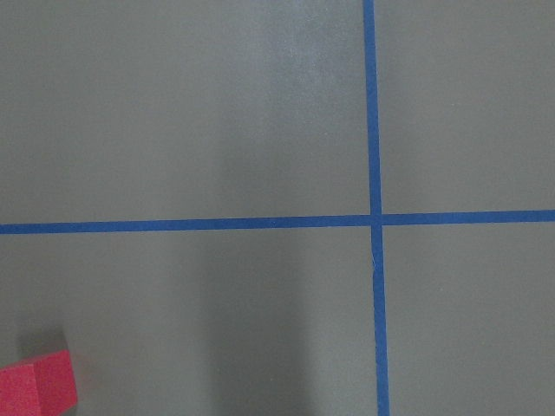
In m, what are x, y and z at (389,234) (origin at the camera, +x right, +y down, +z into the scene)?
(0.102, 0.025, 0.363)

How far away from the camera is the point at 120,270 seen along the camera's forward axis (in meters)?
0.384

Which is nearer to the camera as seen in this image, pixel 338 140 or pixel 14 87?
pixel 338 140

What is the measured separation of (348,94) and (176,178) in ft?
0.598

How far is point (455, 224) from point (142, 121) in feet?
1.021

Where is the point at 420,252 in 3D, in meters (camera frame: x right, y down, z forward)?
(0.128, 0.041, 0.359)

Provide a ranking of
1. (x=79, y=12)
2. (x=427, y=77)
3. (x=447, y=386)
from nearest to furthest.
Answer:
1. (x=447, y=386)
2. (x=427, y=77)
3. (x=79, y=12)

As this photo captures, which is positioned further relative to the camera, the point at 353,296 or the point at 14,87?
the point at 14,87

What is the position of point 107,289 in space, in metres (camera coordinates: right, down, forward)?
(-0.163, 0.080, 0.384)

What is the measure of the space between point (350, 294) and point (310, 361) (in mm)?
71

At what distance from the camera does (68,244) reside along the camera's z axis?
1.284ft

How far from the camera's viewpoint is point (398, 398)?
351 mm

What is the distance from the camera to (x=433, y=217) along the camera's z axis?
14.19 inches

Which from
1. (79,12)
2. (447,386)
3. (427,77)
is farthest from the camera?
(79,12)

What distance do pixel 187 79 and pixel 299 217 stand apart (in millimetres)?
175

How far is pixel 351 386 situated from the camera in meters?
0.356

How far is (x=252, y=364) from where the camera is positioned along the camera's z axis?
36.6 cm

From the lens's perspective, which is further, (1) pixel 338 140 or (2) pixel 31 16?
(2) pixel 31 16

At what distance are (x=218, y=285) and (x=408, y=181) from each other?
200 millimetres

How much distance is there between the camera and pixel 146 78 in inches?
15.64

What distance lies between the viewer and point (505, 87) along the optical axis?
1.192ft

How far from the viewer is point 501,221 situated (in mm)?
354

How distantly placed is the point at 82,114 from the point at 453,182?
1.194 feet
